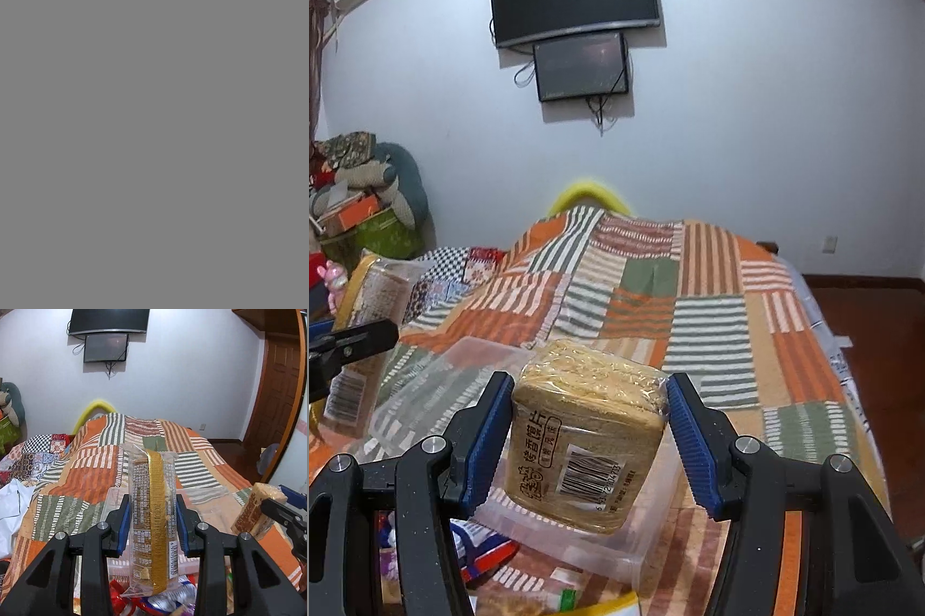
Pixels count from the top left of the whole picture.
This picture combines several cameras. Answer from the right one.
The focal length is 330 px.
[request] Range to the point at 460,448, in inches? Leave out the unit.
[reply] 2.8
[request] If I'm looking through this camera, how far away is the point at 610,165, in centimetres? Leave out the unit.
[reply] 140.7
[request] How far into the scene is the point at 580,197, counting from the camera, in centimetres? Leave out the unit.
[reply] 148.1
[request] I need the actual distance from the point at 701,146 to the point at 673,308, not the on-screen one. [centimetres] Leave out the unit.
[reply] 106.6
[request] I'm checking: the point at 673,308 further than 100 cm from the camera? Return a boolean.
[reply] False
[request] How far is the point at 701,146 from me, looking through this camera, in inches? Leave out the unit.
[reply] 51.8
